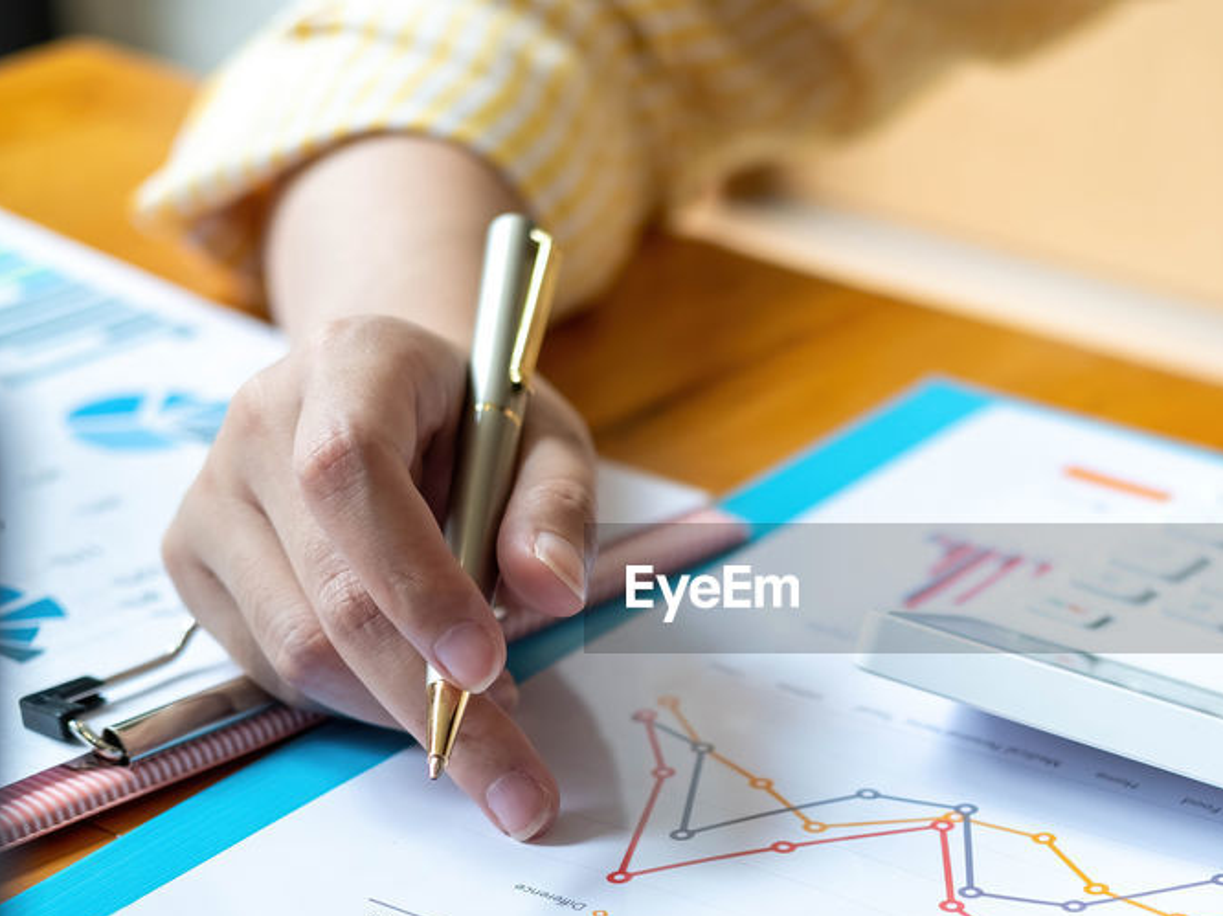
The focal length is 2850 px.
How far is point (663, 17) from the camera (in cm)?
80.5
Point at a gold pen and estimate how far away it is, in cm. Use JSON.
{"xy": [493, 424], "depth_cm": 59.1}
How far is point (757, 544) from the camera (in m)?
0.651
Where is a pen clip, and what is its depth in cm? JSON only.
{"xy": [511, 309], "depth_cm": 60.8}
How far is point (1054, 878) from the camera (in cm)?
51.8
